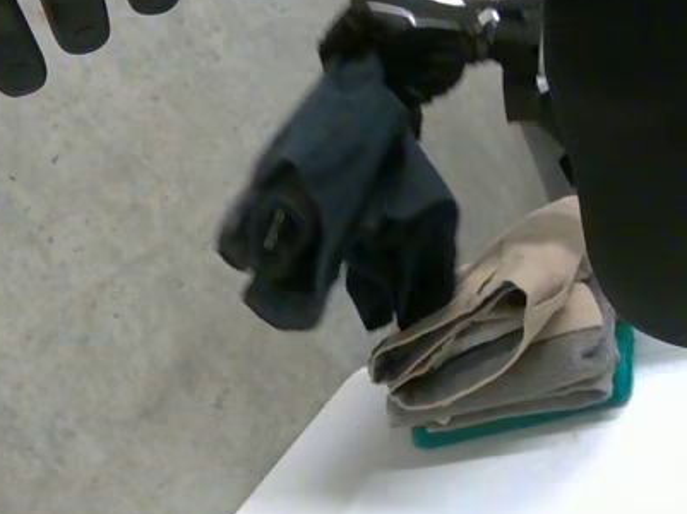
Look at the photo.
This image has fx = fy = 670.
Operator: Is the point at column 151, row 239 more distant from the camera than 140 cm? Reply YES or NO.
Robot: NO
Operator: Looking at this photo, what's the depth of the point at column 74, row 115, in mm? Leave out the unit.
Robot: 749
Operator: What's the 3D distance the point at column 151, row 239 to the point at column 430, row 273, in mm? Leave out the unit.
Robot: 369
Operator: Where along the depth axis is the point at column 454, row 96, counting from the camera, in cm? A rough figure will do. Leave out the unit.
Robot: 146
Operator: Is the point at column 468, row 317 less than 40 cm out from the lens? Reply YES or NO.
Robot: NO
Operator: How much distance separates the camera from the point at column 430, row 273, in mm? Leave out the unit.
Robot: 568
